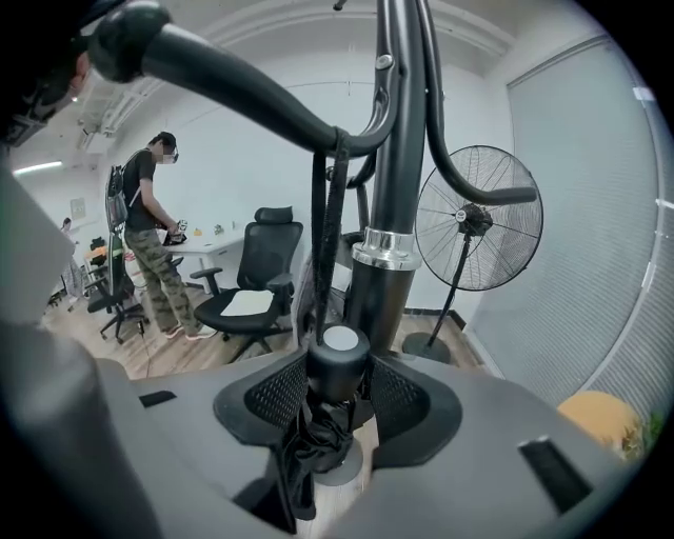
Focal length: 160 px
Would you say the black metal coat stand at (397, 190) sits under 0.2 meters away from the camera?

yes

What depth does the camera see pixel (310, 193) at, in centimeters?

122.3 centimeters

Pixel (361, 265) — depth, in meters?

0.100 meters

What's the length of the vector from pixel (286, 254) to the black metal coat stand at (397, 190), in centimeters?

120.1 centimeters

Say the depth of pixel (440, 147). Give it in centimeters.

8.0 centimeters

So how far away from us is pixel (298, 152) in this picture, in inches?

43.7 inches

